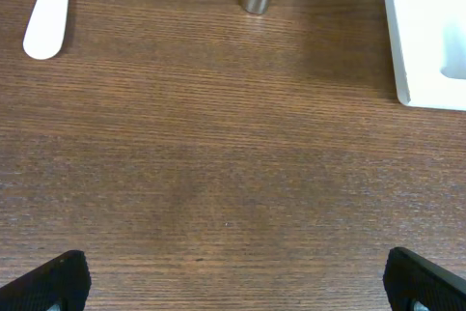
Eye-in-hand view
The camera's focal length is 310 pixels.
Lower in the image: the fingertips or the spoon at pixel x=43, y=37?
the fingertips
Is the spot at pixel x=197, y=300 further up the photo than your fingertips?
no
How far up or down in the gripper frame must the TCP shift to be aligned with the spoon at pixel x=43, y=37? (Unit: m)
up 0.054 m
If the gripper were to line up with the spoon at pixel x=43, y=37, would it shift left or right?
left
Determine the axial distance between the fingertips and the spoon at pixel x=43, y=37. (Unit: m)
0.133 m
